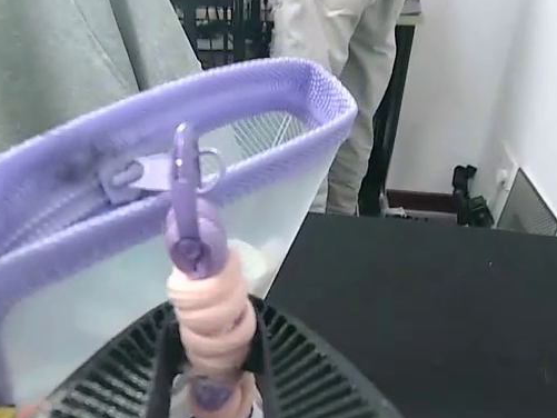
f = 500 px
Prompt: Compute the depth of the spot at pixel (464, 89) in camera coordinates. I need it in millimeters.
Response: About 1658mm.

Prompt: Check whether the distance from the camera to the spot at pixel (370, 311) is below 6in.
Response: Nope.

